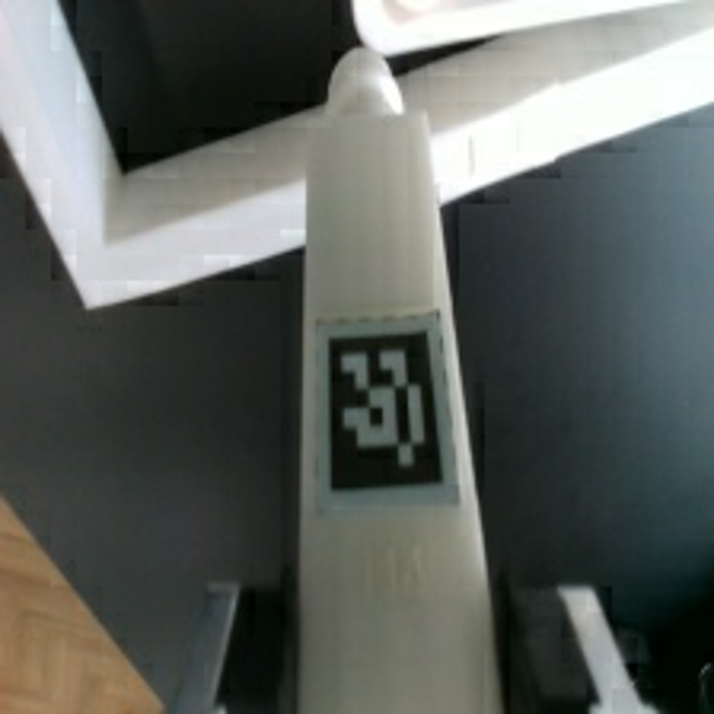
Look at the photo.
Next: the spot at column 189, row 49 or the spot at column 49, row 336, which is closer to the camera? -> spot at column 189, row 49
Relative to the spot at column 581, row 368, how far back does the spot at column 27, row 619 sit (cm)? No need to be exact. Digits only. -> 162
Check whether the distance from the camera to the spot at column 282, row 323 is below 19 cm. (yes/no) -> No
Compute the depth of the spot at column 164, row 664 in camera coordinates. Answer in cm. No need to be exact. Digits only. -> 49
